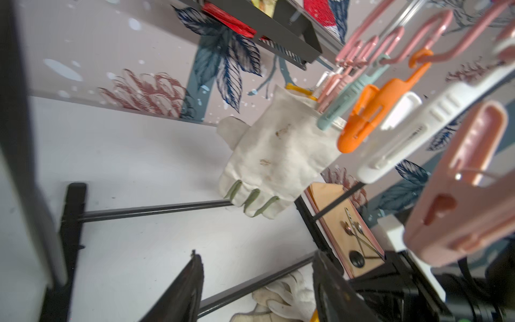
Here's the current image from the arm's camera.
<question>my fingertips and the off-white canvas glove near (283, 150): how far apart in cm? Reply in plain English.</question>
<answer>Right now, the off-white canvas glove near (283, 150) is 20.1 cm from the gripper tips.</answer>
